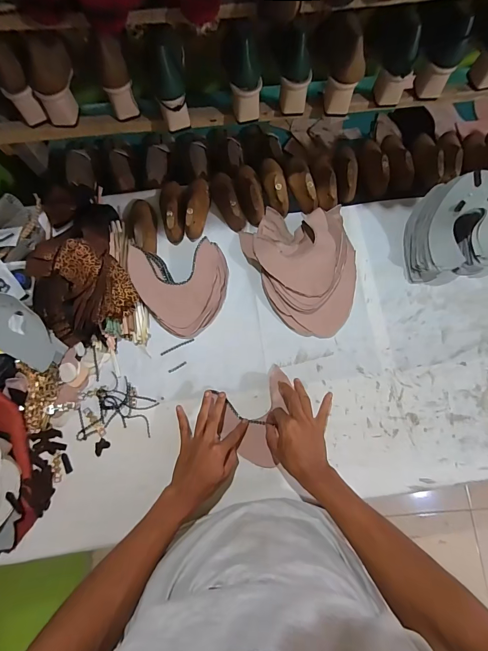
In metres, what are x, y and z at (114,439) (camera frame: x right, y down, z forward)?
(-0.242, 0.213, 0.616)

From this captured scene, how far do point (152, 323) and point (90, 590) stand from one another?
1.364ft

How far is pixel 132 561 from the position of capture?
0.398 m

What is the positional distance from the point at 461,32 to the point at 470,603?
0.820 meters

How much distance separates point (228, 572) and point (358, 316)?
48.4cm

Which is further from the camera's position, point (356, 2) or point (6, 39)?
point (6, 39)

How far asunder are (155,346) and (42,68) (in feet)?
1.647

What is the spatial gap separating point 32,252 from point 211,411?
17.97 inches

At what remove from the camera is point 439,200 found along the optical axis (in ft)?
2.014

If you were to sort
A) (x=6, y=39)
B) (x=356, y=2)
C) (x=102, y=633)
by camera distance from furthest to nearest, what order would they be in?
(x=6, y=39)
(x=356, y=2)
(x=102, y=633)

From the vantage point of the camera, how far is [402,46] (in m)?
0.560

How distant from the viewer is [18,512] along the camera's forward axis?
1.872ft

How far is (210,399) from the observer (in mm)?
594

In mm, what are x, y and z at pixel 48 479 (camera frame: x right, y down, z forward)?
(-351, 277, 593)

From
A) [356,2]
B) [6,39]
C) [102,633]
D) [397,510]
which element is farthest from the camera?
[397,510]

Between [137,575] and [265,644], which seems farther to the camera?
[137,575]

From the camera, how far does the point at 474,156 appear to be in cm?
73.2

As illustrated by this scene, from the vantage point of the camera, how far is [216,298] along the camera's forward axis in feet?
2.172

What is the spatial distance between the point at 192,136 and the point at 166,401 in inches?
28.71

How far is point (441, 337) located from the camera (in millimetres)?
653

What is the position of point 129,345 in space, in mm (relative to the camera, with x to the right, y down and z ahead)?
(-228, 39, 652)

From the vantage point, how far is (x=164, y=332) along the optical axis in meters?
0.653

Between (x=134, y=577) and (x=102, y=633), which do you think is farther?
(x=134, y=577)
